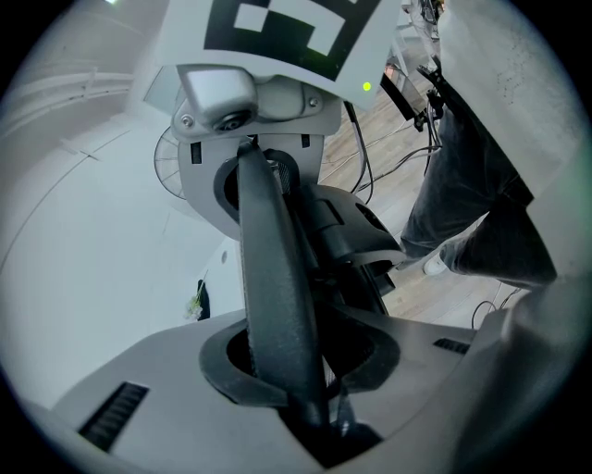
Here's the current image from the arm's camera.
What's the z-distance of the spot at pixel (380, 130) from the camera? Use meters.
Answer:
1.35 m.
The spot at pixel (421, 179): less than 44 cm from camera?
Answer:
No.
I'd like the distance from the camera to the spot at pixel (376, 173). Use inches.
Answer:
50 in.
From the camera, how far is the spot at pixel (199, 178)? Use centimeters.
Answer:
11 cm.
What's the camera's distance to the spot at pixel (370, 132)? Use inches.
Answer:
56 in.
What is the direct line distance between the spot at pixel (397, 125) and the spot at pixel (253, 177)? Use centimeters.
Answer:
210 cm.
